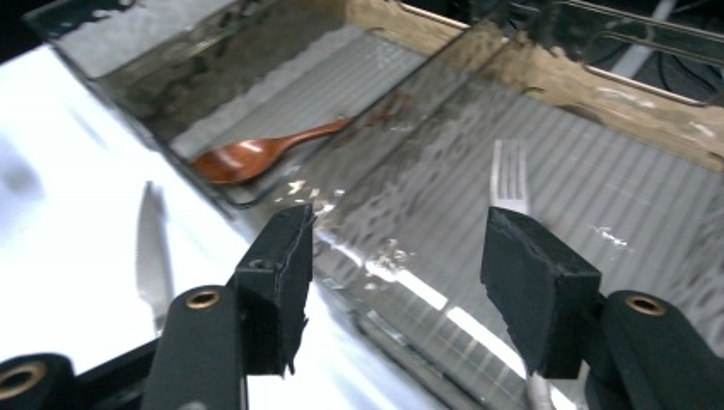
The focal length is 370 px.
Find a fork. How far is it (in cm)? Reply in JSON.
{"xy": [511, 180], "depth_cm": 26.3}
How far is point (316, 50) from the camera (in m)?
0.37
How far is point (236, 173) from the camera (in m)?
0.28
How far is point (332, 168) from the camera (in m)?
0.21
